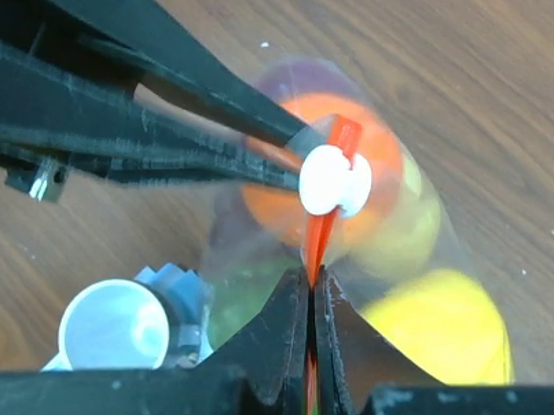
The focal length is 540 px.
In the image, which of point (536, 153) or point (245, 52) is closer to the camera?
point (536, 153)

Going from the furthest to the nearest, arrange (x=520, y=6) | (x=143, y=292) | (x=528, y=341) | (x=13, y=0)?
(x=520, y=6)
(x=528, y=341)
(x=143, y=292)
(x=13, y=0)

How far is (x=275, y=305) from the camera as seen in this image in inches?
4.36

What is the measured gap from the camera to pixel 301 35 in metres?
0.450

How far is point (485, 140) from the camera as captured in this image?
1.364 feet

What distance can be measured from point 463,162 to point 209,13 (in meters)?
0.246

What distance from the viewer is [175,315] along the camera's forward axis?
0.361 metres

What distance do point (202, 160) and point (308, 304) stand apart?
0.203 ft

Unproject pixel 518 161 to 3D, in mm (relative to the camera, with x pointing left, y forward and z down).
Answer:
(-189, 410, -36)

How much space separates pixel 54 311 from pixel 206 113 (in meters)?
0.340

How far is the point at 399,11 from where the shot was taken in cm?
44.3

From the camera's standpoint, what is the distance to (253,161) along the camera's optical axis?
6.29 inches

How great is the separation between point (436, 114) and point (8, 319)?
0.378 m

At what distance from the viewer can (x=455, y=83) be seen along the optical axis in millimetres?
427

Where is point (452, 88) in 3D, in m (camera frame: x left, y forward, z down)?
(-0.142, 0.426, -0.096)

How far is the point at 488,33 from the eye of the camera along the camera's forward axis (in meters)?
0.429

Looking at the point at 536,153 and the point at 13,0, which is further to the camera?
the point at 536,153

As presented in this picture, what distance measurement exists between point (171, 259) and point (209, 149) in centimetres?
29.3

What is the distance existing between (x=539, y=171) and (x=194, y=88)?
0.344 m

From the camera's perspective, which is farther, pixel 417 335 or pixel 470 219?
pixel 470 219

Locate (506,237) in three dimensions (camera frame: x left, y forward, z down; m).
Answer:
(-0.176, 0.402, 0.023)

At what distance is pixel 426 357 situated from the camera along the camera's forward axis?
0.208 m

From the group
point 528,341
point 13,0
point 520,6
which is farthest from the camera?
point 520,6
